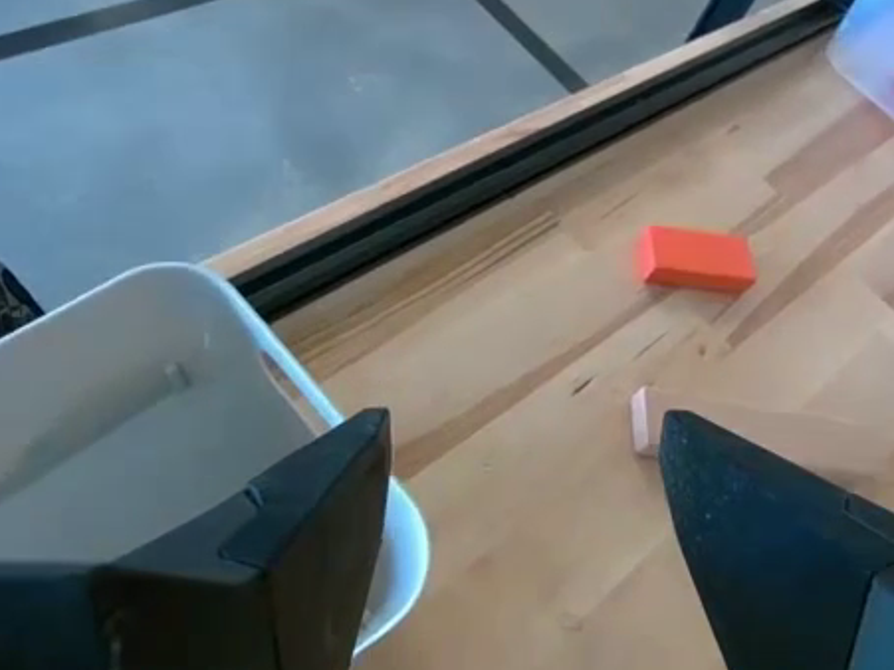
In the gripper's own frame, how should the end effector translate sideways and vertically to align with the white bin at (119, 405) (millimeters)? 154 mm left, then 60 mm down
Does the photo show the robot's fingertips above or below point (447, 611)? above
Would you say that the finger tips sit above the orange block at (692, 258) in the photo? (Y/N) N
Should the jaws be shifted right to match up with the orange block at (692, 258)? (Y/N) Y
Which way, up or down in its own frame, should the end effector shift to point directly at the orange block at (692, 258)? down
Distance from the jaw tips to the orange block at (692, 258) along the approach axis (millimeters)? approximately 246 mm
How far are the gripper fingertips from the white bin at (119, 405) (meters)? approximately 0.212 m
